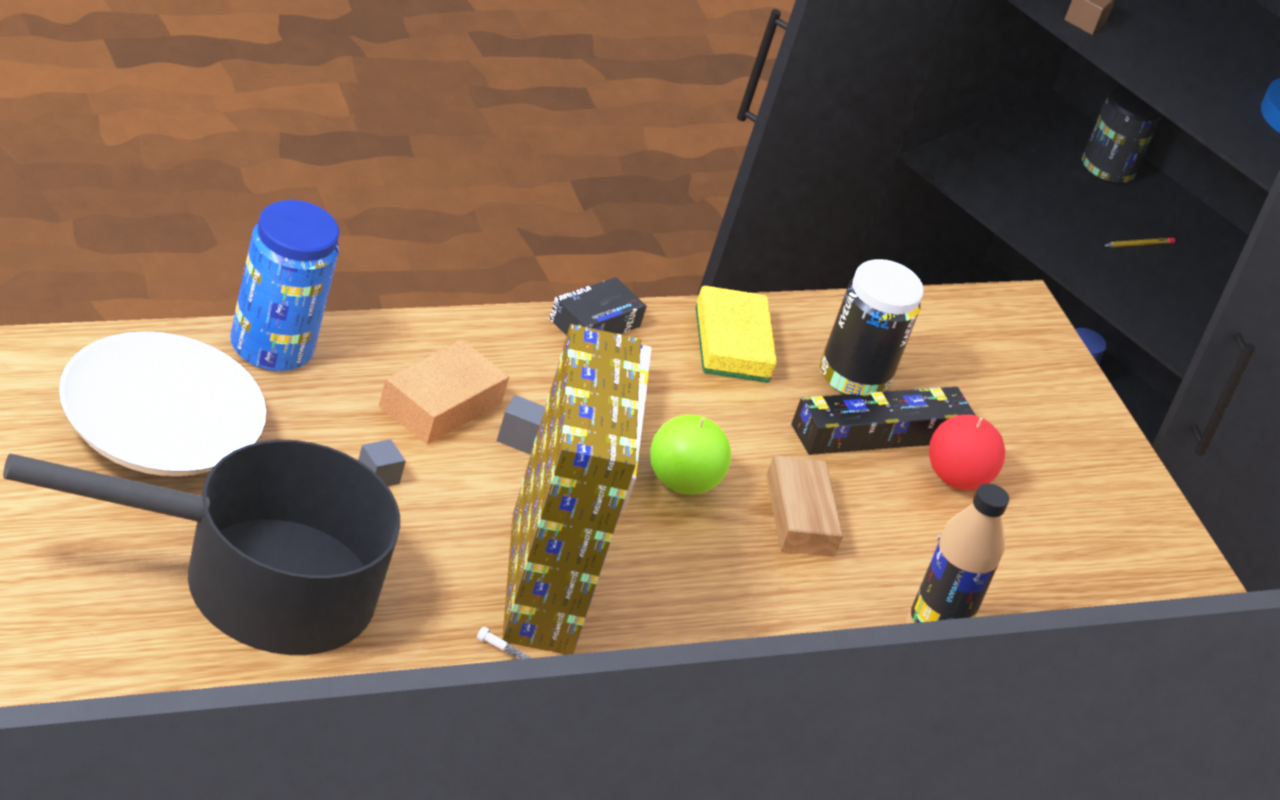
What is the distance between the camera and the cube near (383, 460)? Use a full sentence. The cube near (383, 460) sits 2.99m from the camera.
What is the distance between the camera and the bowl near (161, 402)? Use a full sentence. The bowl near (161, 402) sits 3.01m from the camera.
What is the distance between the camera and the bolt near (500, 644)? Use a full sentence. The bolt near (500, 644) sits 2.88m from the camera.
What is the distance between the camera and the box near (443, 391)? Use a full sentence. The box near (443, 391) sits 3.07m from the camera.
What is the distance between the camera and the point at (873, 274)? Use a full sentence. The point at (873, 274) sits 3.22m from the camera.
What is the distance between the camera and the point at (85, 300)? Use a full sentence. The point at (85, 300) sits 4.09m from the camera.
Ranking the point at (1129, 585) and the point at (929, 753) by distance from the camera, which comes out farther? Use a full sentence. Comparing how far the point at (1129, 585) and the point at (929, 753) are from the camera, the farther is the point at (1129, 585).
